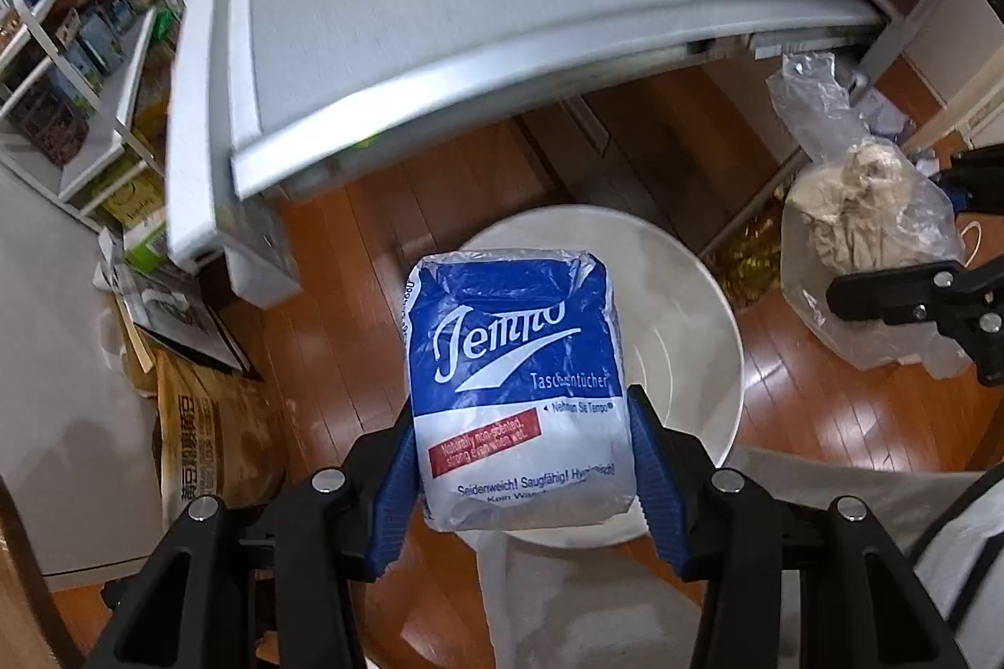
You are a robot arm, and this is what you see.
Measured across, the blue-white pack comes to 52 mm.
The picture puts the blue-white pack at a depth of 96 mm.
